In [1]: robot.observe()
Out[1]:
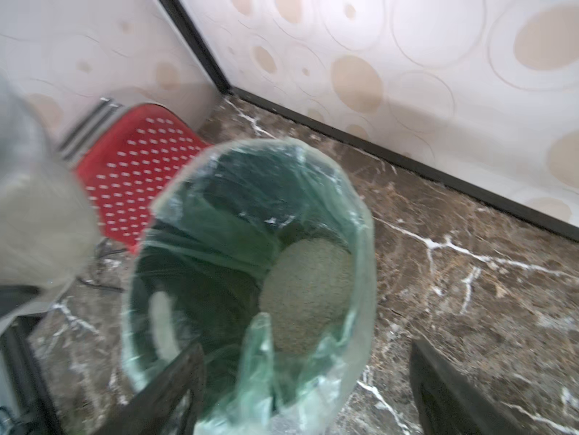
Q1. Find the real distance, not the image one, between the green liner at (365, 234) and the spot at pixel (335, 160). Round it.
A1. 35 cm

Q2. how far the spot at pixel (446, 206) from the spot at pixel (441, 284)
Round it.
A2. 12 cm

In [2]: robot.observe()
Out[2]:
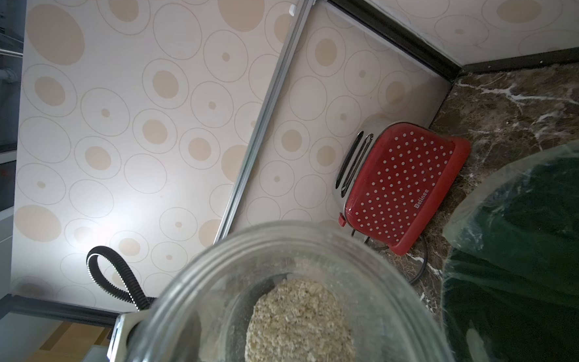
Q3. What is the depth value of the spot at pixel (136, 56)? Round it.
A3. 51 cm

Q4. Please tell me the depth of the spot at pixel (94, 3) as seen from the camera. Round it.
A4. 48 cm

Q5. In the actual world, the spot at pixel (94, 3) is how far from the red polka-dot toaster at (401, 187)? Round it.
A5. 75 cm

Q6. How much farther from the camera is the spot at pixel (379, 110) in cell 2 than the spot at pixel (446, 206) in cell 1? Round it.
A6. 24 cm

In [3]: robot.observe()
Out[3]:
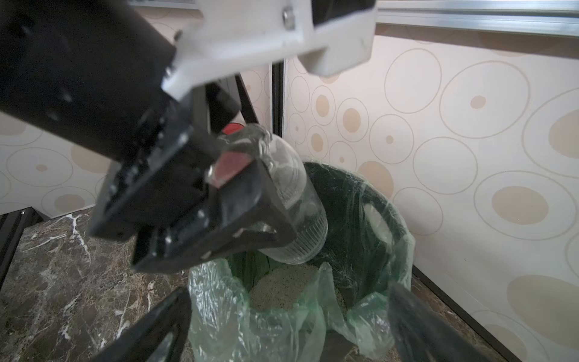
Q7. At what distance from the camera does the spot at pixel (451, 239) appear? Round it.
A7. 40 cm

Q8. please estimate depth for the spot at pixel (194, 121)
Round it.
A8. 6 cm

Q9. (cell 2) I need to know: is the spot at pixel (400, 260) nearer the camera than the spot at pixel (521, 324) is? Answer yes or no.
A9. no

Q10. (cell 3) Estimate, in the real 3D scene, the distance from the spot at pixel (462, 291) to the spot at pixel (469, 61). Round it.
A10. 40 cm

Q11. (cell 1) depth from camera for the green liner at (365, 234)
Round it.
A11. 16 cm

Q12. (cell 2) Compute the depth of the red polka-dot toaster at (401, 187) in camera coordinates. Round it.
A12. 47 cm

